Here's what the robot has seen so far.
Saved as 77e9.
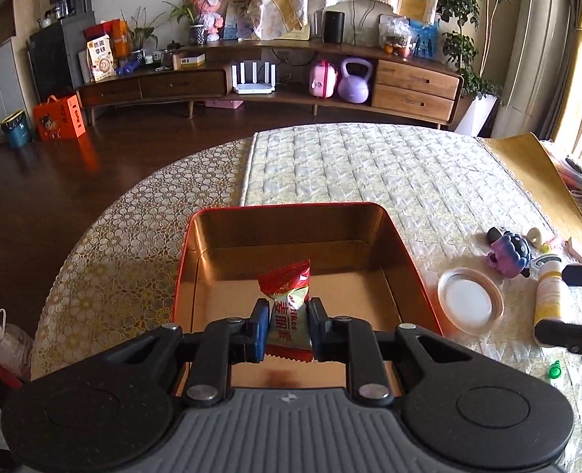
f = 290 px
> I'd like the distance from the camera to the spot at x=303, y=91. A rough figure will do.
1599 mm
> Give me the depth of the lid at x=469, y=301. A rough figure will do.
265 mm
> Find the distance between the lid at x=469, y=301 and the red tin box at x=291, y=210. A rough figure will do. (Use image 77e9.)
210 mm
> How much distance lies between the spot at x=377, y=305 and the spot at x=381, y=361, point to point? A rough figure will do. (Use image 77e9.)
196 mm
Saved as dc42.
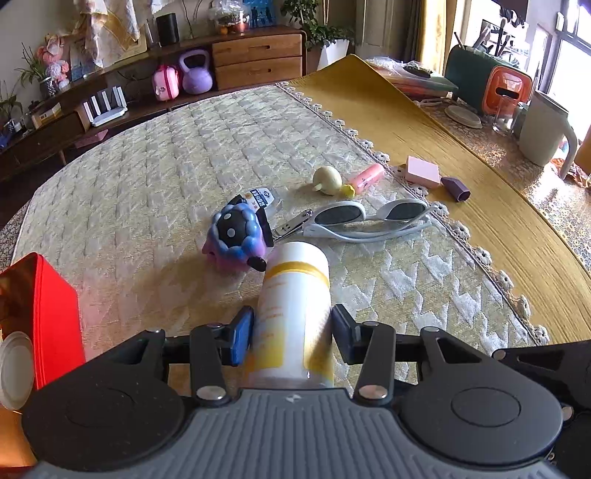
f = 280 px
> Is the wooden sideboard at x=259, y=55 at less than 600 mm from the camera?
no
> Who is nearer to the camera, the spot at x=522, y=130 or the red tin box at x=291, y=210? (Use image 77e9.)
the red tin box at x=291, y=210
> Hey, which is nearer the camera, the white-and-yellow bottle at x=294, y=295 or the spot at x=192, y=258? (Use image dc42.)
the white-and-yellow bottle at x=294, y=295
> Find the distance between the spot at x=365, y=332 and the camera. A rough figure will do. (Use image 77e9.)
91 mm
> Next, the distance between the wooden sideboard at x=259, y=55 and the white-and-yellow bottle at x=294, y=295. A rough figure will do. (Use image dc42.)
1539 mm
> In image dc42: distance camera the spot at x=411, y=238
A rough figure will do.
242 mm
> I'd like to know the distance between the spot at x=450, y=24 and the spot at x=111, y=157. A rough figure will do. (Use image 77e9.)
2140 mm
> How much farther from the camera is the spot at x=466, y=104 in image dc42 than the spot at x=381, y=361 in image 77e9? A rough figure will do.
431 mm
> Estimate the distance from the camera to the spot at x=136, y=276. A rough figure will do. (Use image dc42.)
221 mm
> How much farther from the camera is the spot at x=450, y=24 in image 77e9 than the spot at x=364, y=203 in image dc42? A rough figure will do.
963 mm
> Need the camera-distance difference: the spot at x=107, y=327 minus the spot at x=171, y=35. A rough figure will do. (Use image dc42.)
-961 mm
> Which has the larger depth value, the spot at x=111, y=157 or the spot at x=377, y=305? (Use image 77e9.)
the spot at x=111, y=157
